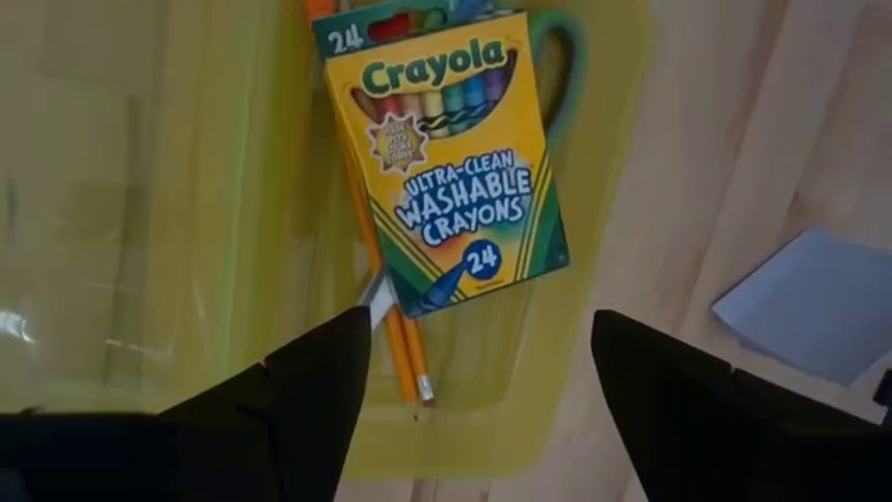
Zoomed in at the top of this image and scrolling down, which of the orange pencil at (393,342) or the green-handled scissors at (560,63) comes into view first?
The green-handled scissors.

Is the x-value of the green-handled scissors at (560,63) larger than that of the orange pencil at (393,342) in the image?
Yes.

With pixel rows counted downward from the top edge, which has the larger row number, the orange pencil at (393,342) or the green-handled scissors at (560,63)?
The orange pencil.

